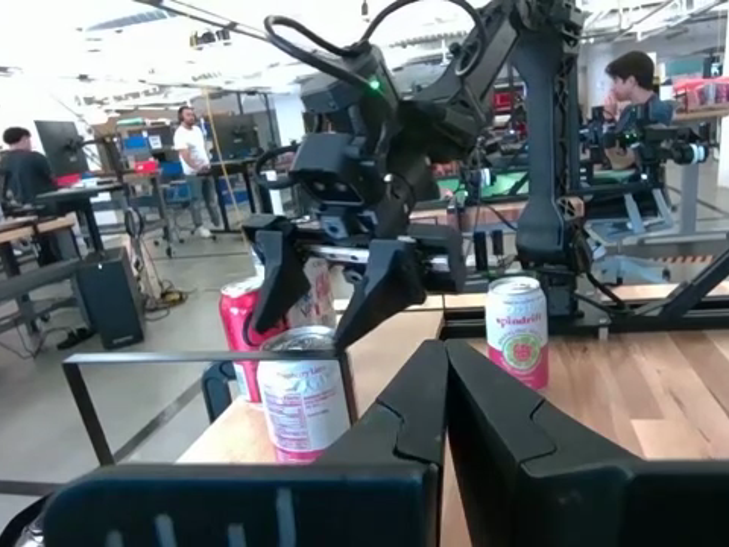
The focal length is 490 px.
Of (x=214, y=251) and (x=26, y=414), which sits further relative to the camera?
(x=214, y=251)

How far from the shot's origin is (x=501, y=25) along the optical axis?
50.6 cm

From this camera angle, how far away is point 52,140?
3.94 m

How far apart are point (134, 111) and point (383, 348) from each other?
5.17 metres

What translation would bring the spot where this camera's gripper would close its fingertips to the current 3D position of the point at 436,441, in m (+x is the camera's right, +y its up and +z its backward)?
(-0.009, -0.002, 0.046)

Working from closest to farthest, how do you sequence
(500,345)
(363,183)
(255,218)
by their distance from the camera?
(363,183), (255,218), (500,345)

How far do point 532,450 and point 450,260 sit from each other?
0.929 ft

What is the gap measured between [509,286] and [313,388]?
284 millimetres

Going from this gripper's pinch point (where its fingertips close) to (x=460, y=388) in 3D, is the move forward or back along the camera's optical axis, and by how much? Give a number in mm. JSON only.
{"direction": "back", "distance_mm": 25}

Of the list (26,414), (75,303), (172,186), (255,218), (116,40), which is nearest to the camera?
(255,218)

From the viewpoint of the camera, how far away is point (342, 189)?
1.176ft

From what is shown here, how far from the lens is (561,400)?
0.52 metres

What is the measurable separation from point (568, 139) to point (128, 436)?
90.02 inches

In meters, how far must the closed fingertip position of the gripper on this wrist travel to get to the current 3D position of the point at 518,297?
0.42

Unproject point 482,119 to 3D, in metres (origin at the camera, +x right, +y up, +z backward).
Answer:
(0.113, 0.147, -0.462)

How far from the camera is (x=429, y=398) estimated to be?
75mm

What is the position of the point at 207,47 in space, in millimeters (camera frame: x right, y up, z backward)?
(-1505, 2172, -4852)

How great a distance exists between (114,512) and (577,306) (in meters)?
0.72

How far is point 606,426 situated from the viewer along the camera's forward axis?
0.47 metres

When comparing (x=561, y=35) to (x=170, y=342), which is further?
(x=170, y=342)

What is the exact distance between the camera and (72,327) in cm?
366.2

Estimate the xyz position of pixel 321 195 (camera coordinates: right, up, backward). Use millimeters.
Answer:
(-32, 59, -376)

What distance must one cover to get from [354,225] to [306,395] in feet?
0.44

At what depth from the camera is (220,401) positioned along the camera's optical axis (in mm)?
636

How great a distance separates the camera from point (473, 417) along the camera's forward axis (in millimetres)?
77

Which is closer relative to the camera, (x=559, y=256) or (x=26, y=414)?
(x=559, y=256)

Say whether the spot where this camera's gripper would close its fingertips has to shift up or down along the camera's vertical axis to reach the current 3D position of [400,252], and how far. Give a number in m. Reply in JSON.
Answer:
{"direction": "up", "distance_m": 0.034}
